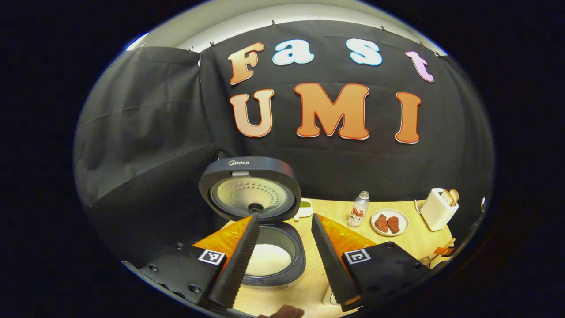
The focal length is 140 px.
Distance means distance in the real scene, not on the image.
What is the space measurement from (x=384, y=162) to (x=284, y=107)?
0.608 meters

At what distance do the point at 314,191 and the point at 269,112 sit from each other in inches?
23.27

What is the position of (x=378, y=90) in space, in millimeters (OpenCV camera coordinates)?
(453, -378, 481)

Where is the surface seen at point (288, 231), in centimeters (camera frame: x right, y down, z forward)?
(1.7, 23.7, 36.6)

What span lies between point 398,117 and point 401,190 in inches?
16.89

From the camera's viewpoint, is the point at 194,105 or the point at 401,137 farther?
the point at 194,105

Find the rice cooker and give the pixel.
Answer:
(269, 256)

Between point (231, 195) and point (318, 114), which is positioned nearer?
point (231, 195)

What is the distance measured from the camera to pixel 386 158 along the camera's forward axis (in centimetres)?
55.6

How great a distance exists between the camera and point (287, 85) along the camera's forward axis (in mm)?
652

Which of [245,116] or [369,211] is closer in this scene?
[369,211]

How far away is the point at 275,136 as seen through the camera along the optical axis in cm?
80.3

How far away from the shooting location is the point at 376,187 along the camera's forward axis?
617 mm

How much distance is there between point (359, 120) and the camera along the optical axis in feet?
1.849

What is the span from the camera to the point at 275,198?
33.8 cm

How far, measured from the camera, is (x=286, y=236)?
1.139ft

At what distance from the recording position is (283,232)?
0.354 m

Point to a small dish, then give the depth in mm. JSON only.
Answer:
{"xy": [304, 207], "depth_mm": 673}

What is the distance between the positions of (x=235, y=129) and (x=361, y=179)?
89.1cm
